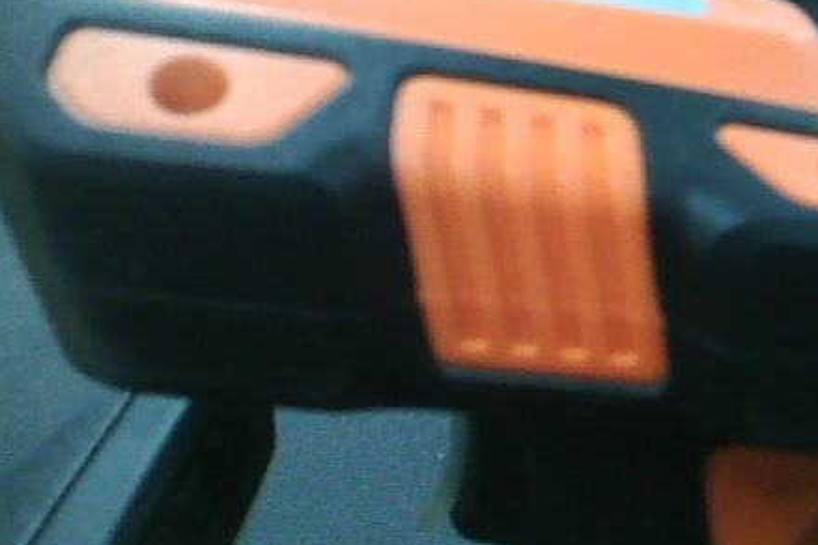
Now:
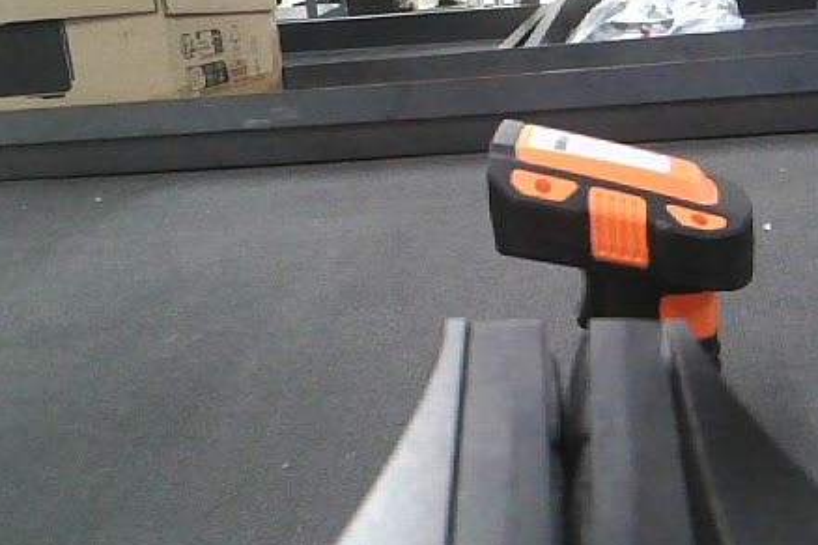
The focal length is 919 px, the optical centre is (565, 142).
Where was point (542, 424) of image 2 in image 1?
moved
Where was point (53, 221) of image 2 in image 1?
out of view
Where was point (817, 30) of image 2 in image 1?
out of view
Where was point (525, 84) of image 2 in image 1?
hidden
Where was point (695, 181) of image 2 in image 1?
[804, 44]
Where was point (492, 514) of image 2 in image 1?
out of view
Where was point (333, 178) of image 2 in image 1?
hidden
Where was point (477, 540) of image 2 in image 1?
out of view
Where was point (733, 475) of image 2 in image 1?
on the gripper
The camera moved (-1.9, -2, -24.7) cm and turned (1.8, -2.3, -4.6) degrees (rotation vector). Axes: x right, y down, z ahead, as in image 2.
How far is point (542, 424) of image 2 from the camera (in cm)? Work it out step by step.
Match in image 1: it moved, so can't triangulate
Depth by eye: about 9.3 cm
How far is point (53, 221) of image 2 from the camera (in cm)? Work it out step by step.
Match in image 1: out of view, so can't triangulate
Depth by eye: about 87.0 cm
